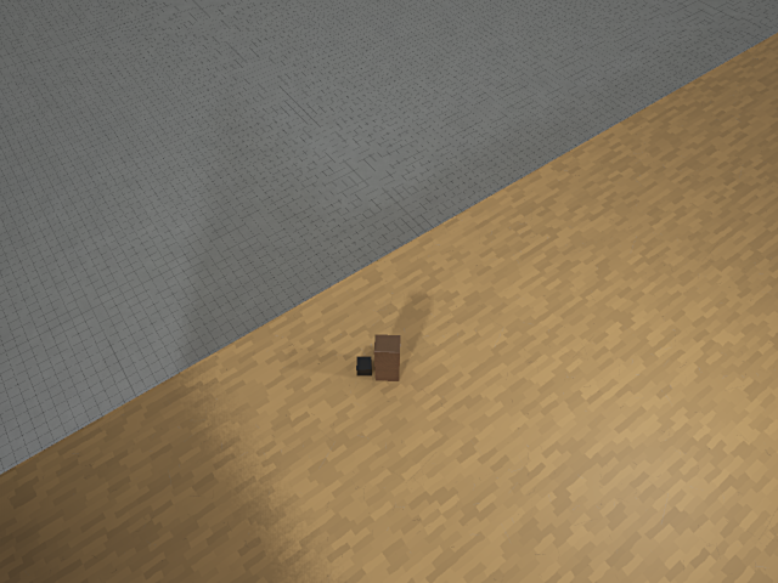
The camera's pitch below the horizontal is 55 degrees.
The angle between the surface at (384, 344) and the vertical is 90 degrees.
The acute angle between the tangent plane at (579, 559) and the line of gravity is 90 degrees.
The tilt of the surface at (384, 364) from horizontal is 90 degrees.
